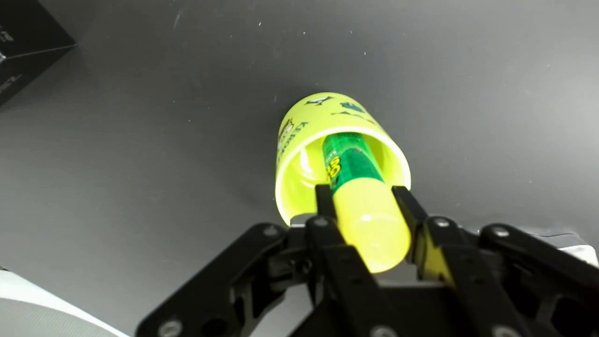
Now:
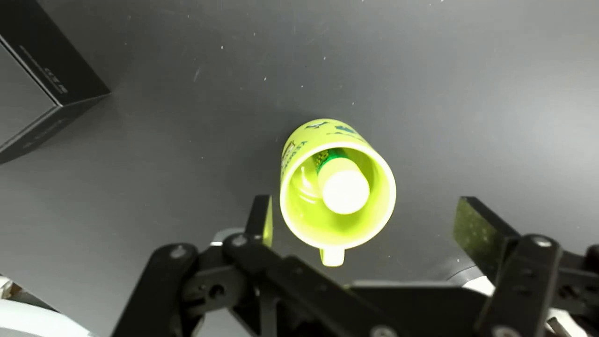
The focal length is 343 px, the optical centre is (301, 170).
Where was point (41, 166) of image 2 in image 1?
[4, 134]
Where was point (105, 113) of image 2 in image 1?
[71, 71]
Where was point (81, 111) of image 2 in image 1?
[40, 67]
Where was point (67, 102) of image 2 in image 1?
[15, 53]
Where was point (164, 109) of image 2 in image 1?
[142, 65]
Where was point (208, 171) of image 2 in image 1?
[198, 139]
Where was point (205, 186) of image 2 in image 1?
[194, 157]
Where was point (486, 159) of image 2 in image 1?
[518, 125]
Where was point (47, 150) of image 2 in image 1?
[8, 115]
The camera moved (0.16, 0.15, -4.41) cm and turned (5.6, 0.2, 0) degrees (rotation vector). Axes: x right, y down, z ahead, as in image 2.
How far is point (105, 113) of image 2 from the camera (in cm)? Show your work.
Match in image 1: (71, 71)
Lens distortion: small
With the camera's turn undone = (71, 71) rotated by (-5.6, -0.2, 0) degrees = (75, 106)
Shift in x = 75 - 105 = -30 px
Pixels from centre = 75 - 301 = -226 px
Depth = (focal length · move right - pixels from centre · move ahead) / shift = (343 · 0.16 - (-226) · (-4.41)) / (-30) = (54.88 - 996.66) / (-30) = -941.78 / (-30) = 31.4 cm
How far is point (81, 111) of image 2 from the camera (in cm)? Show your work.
Match in image 1: (40, 67)
Lens distortion: small
With the camera's turn undone = (40, 67) rotated by (-5.6, -0.2, 0) degrees = (44, 102)
Shift in x = 44 - 81 = -37 px
Pixels from centre = 44 - 301 = -257 px
Depth = (focal length · move right - pixels from centre · move ahead) / shift = (343 · 0.16 - (-257) · (-4.41)) / (-37) = (54.88 - 1133.37) / (-37) = -1078.49 / (-37) = 29.1 cm
